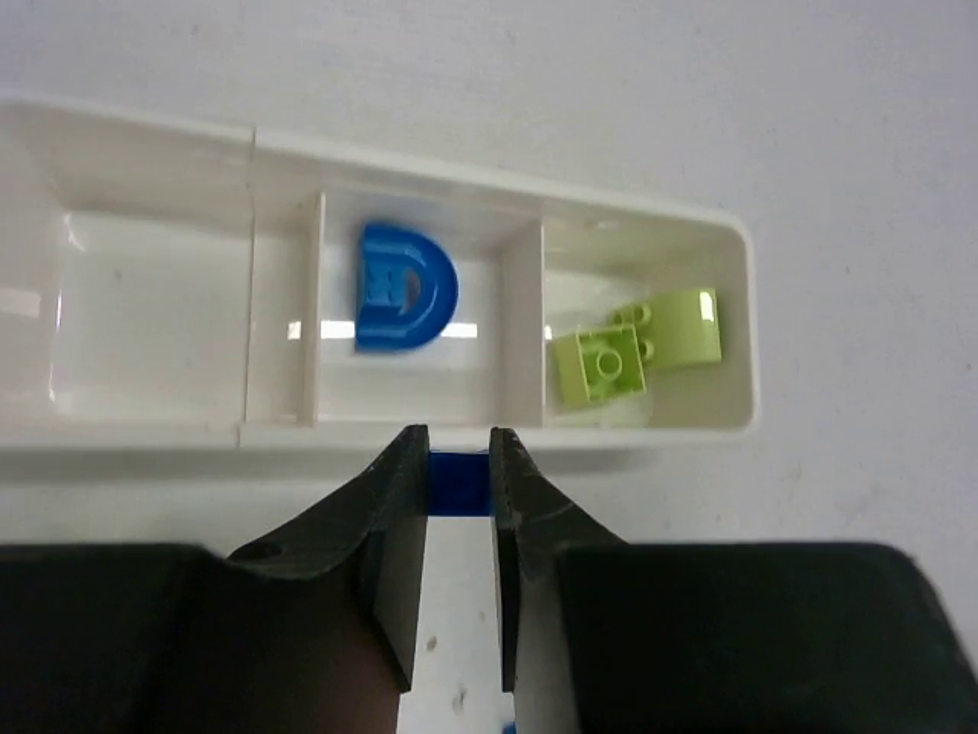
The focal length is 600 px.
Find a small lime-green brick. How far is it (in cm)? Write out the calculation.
Position in the image: (599, 363)
Edges: (558, 373), (639, 358)
Size in the image = sqrt((639 - 558)^2 + (373 - 358)^2) = 82 px
Real size: about 3.7 cm
Depth = focal length * real size / size in the image = 600 * 3.7 / 82 = 27.1 cm
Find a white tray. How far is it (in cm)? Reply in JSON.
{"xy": [174, 251], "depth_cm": 22.7}
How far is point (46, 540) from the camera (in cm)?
20.5
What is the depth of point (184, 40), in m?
0.238
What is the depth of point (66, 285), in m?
0.212
